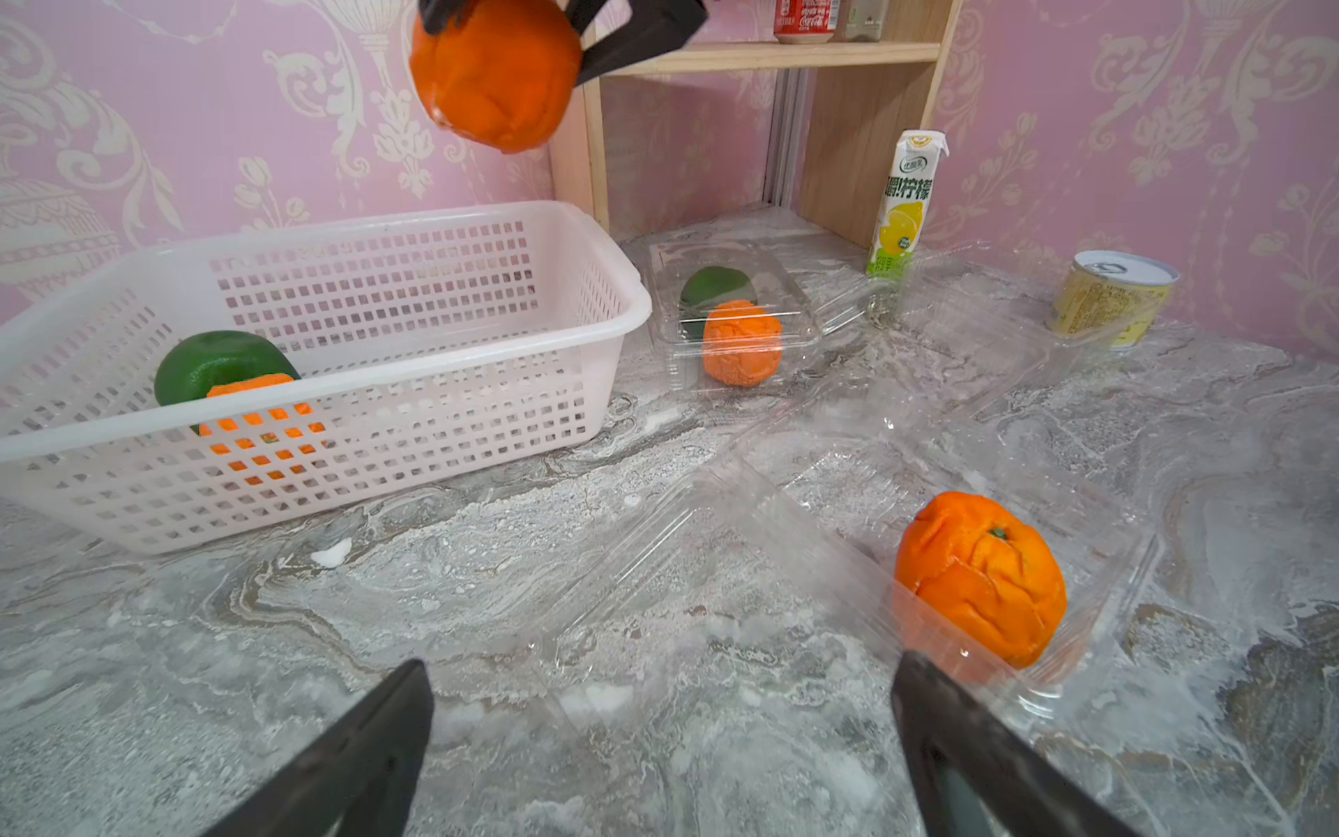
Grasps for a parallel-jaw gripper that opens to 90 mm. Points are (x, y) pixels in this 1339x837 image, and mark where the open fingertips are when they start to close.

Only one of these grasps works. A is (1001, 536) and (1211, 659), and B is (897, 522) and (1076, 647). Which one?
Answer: B

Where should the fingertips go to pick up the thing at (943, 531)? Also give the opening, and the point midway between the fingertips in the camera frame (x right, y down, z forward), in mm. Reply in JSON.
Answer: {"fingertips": [[885, 538], [1065, 650]], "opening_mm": 77, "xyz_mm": [139, 77, 215]}

